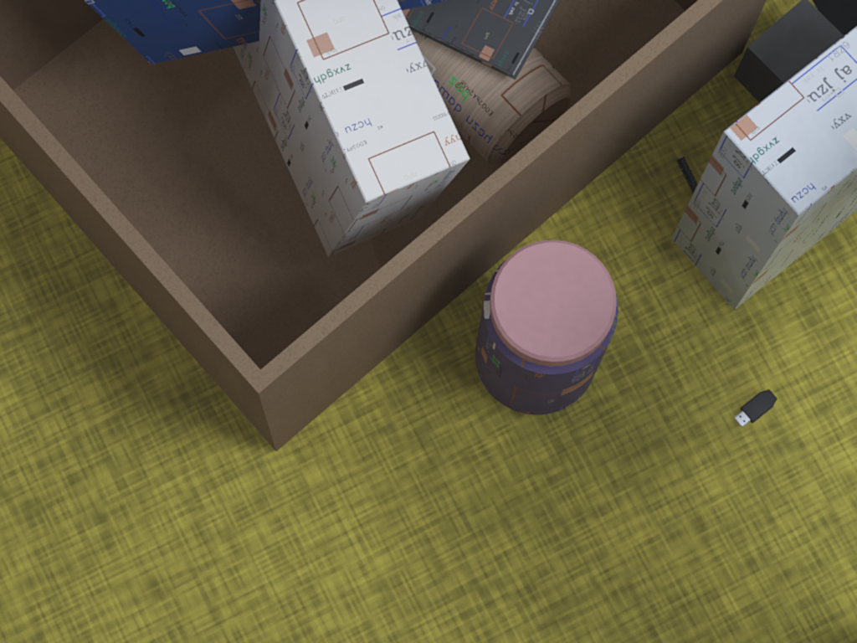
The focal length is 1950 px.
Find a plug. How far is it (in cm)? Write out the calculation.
Position in the image: (756, 408)
Edges: (737, 422), (772, 394)
Span in the image = sqrt((772 - 737)^2 + (422 - 394)^2) = 45 px
Real span: about 2.8 cm
Distance from the camera = focal length * real span / span in the image = 1950 * 2.8 / 45 = 121.3 cm
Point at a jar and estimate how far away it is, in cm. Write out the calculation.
Position in the image: (545, 326)
Edges: (482, 308), (607, 346)
Span in the image = sqrt((607 - 482)^2 + (346 - 308)^2) = 131 px
Real span: about 7.4 cm
Distance from the camera = focal length * real span / span in the image = 1950 * 7.4 / 131 = 110.2 cm
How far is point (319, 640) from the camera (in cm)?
117.6
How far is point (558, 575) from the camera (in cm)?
118.8
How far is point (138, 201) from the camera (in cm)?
123.9
